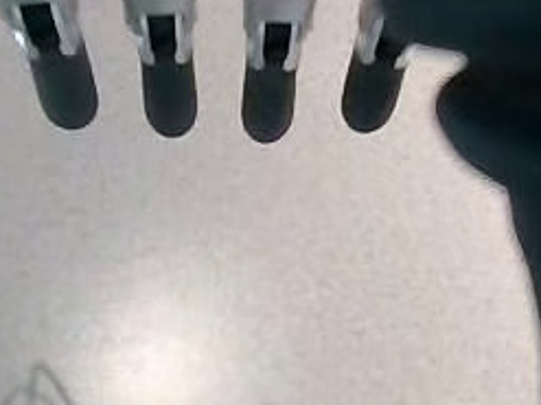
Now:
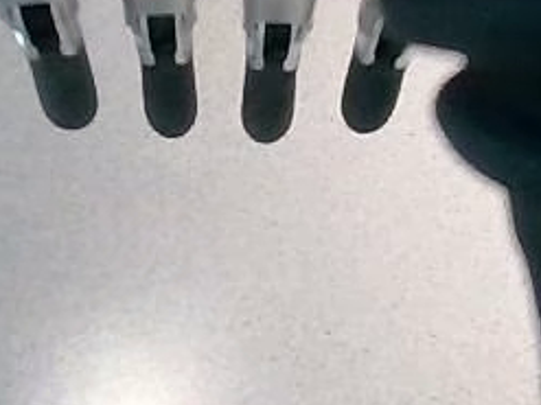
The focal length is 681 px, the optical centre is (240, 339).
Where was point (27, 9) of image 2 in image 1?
on the gripper
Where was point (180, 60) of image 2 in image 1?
on the gripper
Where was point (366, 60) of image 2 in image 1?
on the gripper
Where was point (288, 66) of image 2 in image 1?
on the gripper
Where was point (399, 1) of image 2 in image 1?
on the gripper
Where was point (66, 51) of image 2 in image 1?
on the gripper
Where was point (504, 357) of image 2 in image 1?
out of view
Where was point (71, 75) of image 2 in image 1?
on the gripper
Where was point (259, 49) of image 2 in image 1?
on the gripper
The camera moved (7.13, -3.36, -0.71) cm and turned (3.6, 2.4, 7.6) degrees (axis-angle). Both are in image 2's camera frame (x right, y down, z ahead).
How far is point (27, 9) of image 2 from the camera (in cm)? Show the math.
Same point in image 1: it moves with the camera, so can't triangulate
Estimated depth ≈ 13.2 cm
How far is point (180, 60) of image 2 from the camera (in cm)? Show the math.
Same point in image 1: it moves with the camera, so can't triangulate
Estimated depth ≈ 17.4 cm
